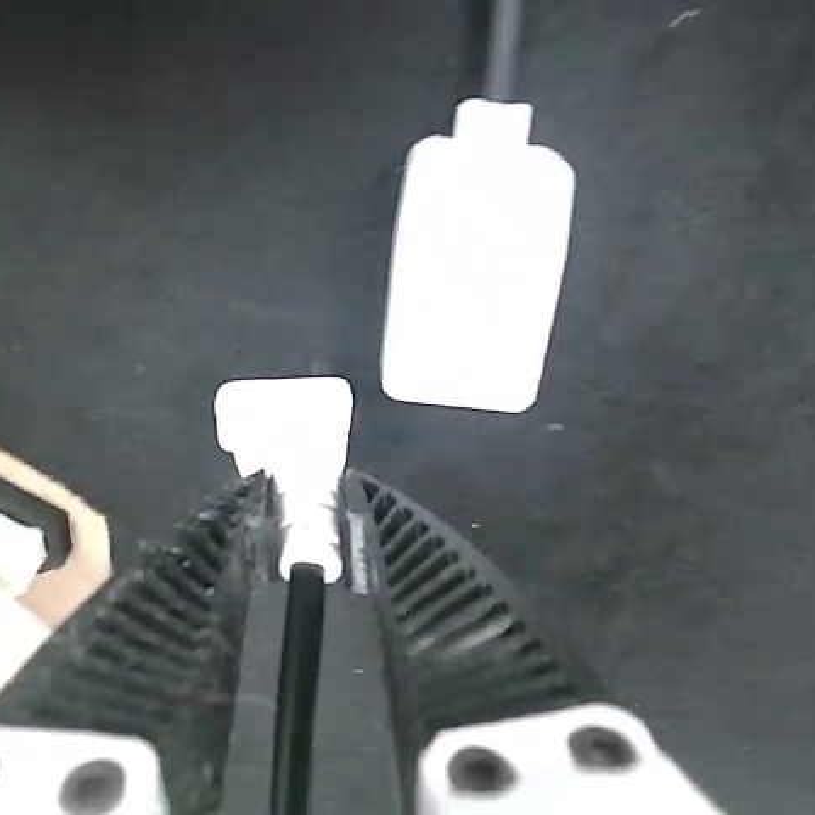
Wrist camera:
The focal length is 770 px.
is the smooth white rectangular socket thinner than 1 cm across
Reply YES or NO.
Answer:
NO.
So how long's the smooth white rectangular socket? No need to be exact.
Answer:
About 6 cm.
